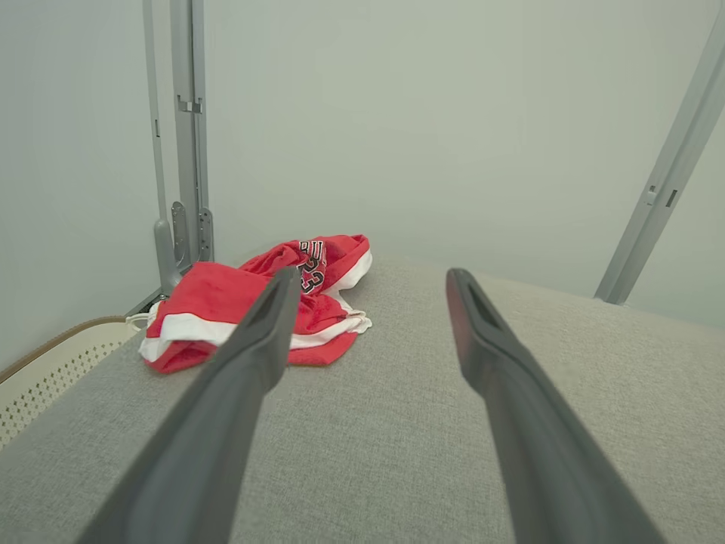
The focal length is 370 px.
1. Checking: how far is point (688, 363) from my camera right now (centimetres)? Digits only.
40.5
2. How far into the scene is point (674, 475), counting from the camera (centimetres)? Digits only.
27.6
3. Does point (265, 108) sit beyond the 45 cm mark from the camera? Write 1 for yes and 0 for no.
1
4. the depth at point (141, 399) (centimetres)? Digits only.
29.0
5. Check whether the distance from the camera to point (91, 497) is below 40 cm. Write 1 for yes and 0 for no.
1
